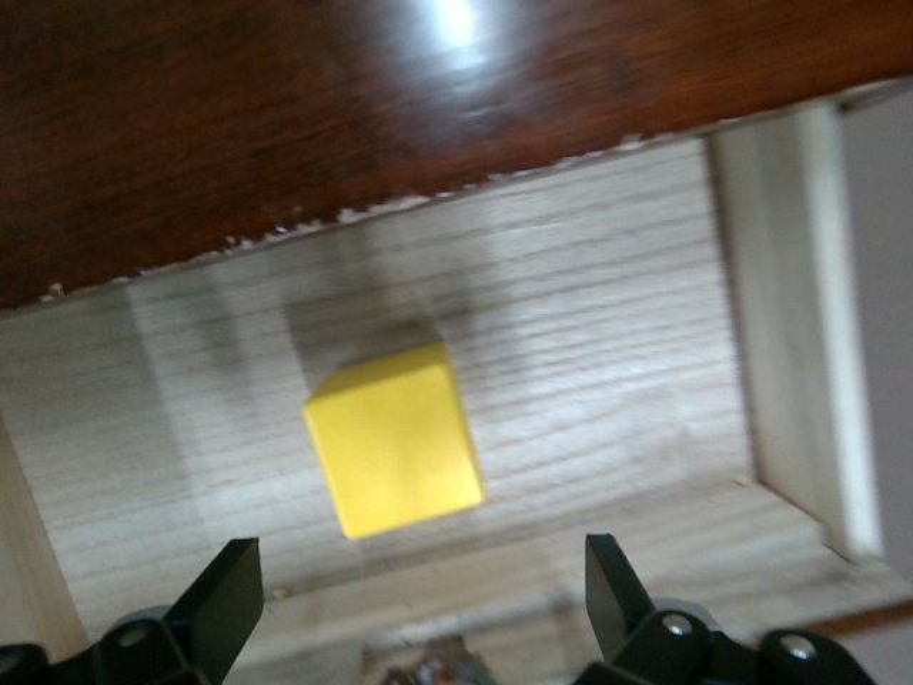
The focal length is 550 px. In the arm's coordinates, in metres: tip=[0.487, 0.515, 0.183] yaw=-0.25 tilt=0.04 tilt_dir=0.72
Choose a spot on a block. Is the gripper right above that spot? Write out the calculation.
Block: pixel (395, 441)
Spot straight below the gripper: (425, 525)
Offset right in the picture ≈ -0.009 m
Offset up in the picture ≈ 0.028 m
Picture right, in the arm's axes = (cos(yaw), sin(yaw)) = (cos(-0.25), sin(-0.25)) = (0.969, -0.247)
Picture up, in the arm's axes = (-sin(yaw), cos(yaw)) = (0.247, 0.969)
Move = offset right × picture right + offset up × picture up = -0.009 × (0.969, -0.247) + 0.028 × (0.247, 0.969) = (-0.002, 0.029) m
Target = tip + move = (0.487, 0.515) + (-0.002, 0.029) = (0.485, 0.544) m
Length of the move = √((-0.002)² + 0.029²) = 0.029 m
Lined up (within 0.02 m)? 0.029 ≥ 0.02, so no
